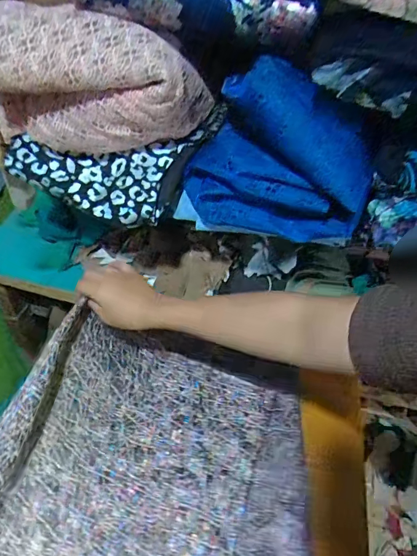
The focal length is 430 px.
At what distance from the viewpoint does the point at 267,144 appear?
0.594 m

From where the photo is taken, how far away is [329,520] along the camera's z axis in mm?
519

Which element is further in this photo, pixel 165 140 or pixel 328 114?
pixel 165 140

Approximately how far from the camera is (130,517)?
1.700ft

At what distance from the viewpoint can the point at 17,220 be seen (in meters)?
0.955

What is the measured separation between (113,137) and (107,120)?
0.033m

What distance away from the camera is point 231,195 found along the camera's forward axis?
0.647 metres

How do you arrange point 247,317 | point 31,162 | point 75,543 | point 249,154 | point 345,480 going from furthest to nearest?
point 31,162 > point 249,154 > point 345,480 > point 75,543 > point 247,317

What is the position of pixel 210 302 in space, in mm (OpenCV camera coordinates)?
(2, 27, 473)

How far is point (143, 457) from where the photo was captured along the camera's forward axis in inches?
22.33

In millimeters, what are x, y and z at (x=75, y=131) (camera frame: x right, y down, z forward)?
(-191, -211, 618)

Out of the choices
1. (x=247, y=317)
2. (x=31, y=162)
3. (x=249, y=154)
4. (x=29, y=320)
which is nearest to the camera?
(x=247, y=317)

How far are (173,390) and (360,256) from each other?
1.547 ft

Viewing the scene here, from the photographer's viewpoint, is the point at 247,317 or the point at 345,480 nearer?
the point at 247,317

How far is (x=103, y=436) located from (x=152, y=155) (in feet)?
1.360

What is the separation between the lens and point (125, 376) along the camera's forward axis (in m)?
0.619

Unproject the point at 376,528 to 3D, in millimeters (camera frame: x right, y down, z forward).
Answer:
(454, 677, 1164)

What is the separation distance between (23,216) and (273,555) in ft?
2.675

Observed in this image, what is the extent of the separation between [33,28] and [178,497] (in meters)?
0.608

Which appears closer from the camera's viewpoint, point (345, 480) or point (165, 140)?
point (345, 480)

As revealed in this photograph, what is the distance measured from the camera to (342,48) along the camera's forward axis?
47.8 cm

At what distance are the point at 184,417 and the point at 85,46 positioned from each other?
501 mm

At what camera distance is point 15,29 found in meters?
0.527
